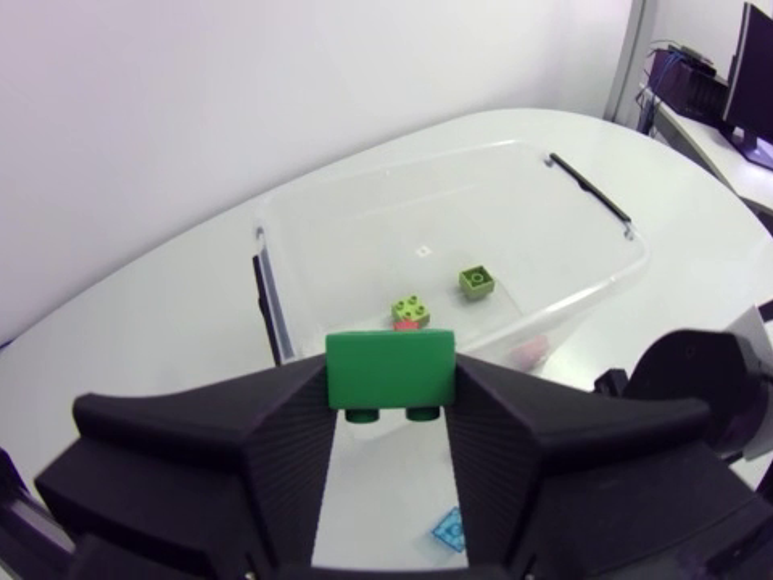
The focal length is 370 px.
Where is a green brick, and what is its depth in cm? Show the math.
Pixel: (392, 369)
Edge pixels: (389, 331), (392, 409)
Span in the image = √((392 - 389)² + (409 - 331)²) = 78 px
Actual span ≈ 2.1 cm
Depth = focal length × actual span / span in the image = 370 × 2.1 / 78 = 10.0 cm
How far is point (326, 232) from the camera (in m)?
0.318
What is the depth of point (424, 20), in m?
0.562
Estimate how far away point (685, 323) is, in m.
0.389
